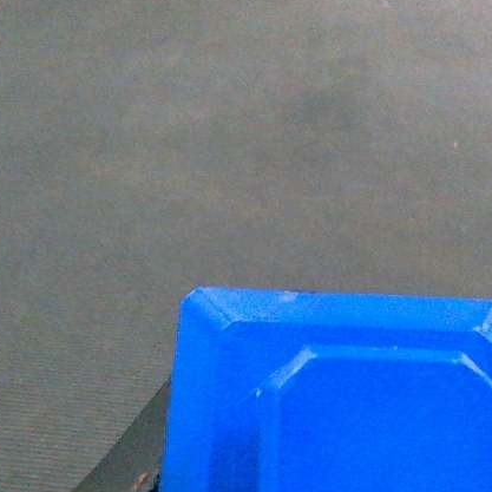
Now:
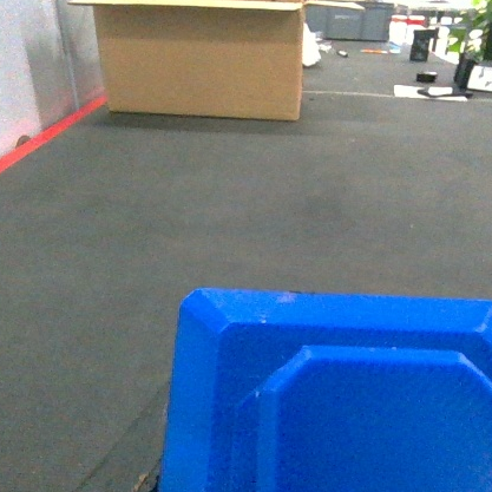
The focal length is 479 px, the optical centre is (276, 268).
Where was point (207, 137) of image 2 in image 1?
out of view
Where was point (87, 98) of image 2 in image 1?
out of view
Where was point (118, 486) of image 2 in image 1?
on the gripper
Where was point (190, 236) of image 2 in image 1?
[130, 154]
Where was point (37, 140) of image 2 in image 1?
out of view
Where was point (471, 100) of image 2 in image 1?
out of view
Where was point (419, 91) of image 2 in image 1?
out of view
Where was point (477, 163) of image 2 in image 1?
out of view
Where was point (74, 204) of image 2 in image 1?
out of view
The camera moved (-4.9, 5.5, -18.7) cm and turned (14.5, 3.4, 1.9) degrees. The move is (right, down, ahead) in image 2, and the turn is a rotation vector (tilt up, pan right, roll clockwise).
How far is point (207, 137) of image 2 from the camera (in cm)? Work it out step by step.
Match in image 1: out of view, so can't triangulate
Depth ≈ 101.9 cm
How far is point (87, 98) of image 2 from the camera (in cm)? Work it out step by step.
Match in image 1: out of view, so can't triangulate
Depth ≈ 126.3 cm
